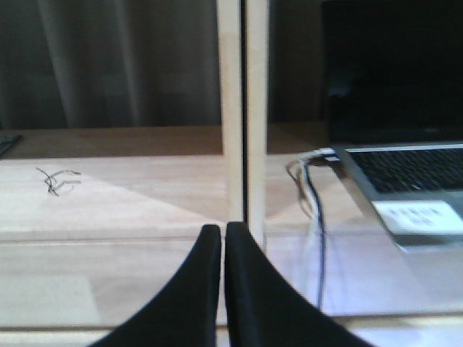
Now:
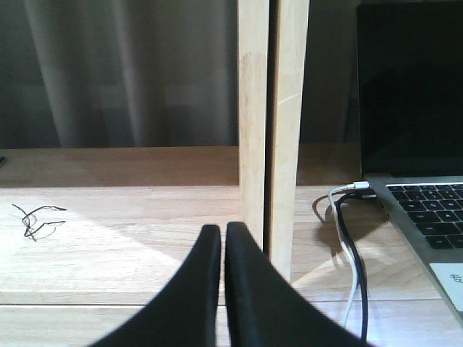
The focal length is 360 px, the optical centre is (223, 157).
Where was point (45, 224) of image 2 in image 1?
[64, 184]
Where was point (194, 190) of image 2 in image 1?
[187, 158]
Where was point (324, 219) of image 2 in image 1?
[295, 177]
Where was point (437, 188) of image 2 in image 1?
[388, 152]
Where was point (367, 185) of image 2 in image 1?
[331, 150]
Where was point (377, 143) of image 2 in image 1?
[341, 117]
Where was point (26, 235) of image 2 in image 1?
[49, 192]
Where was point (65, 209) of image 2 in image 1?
[80, 173]
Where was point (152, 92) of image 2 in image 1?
[149, 80]
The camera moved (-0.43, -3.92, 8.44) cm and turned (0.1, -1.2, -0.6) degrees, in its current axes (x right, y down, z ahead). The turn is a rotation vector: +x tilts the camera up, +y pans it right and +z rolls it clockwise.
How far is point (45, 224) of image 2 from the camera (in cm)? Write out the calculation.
Same point in image 1: (64, 184)
Lens distortion: small
Without the rotation = (64, 184) rotated by (-0.1, 1.2, 0.6) degrees = (73, 183)
Disparity in y = 183 - 224 = -41 px
Pixels from centre = 183 - 157 = 26 px
Depth = (focal length * move down - pixels from centre * move ahead) / disparity = (360 * (-3.92) - 26 * 8.44) / (-41) = (-1411.2 - 219.44) / (-41) = -1630.64 / (-41) = 39.8 cm
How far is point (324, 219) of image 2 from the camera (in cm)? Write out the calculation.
Same point in image 1: (295, 177)
Lens distortion: small
Without the rotation = (295, 177) rotated by (-0.1, 1.2, 0.6) degrees = (303, 179)
Disparity in y = 179 - 219 = -40 px
Pixels from centre = 179 - 157 = 22 px
Depth = (focal length * move down - pixels from centre * move ahead) / disparity = (360 * (-3.92) - 22 * 8.44) / (-40) = (-1411.2 - 185.68) / (-40) = -1596.88 / (-40) = 39.9 cm
